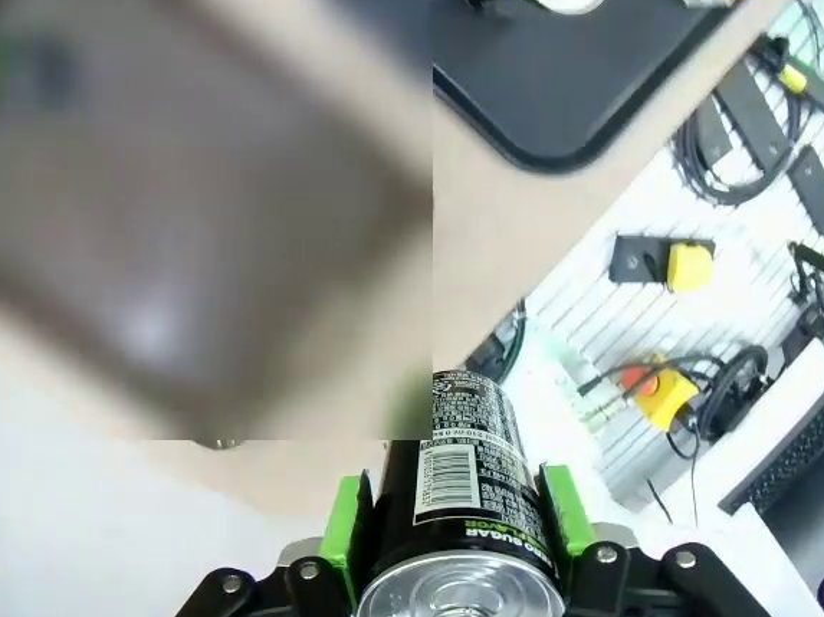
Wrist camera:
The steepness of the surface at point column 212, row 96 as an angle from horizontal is 0 degrees.
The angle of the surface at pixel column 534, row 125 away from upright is 89 degrees.
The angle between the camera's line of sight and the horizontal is 61 degrees.
